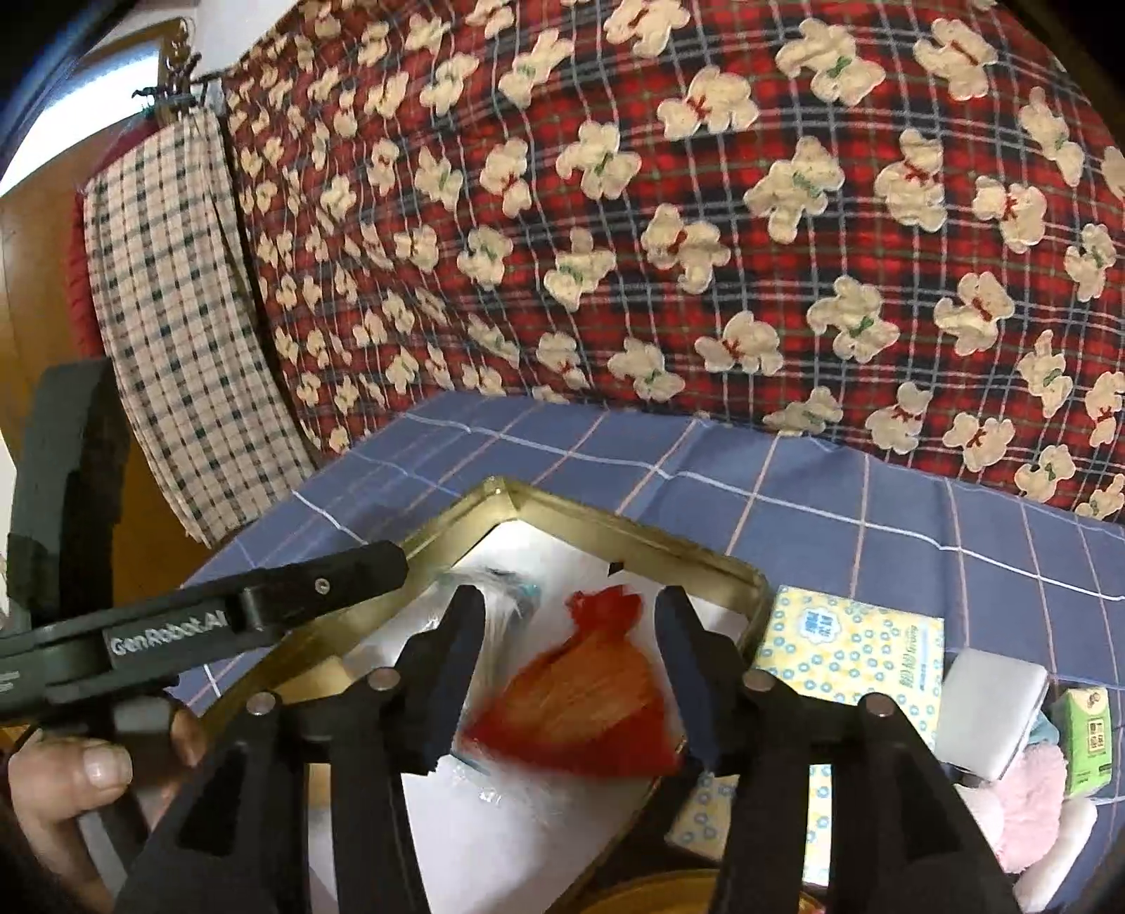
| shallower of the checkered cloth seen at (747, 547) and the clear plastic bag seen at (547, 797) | The clear plastic bag. |
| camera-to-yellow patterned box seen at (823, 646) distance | 148 millimeters. |
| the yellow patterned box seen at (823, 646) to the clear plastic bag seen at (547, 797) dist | 136 millimeters. |
